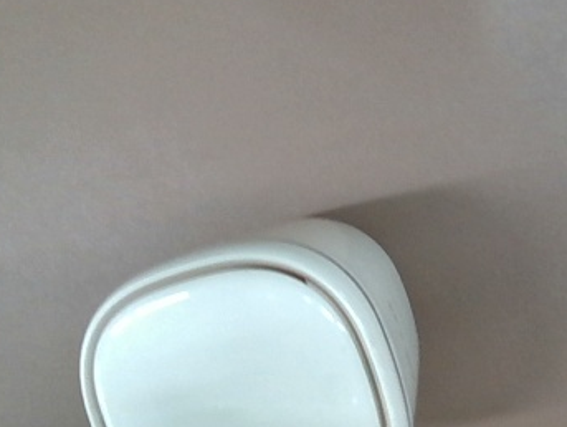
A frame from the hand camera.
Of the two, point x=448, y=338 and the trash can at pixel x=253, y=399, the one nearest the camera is the trash can at pixel x=253, y=399.
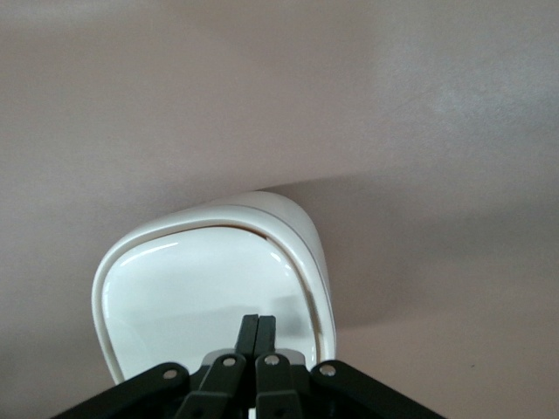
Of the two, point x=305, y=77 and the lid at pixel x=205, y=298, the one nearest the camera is the lid at pixel x=205, y=298.
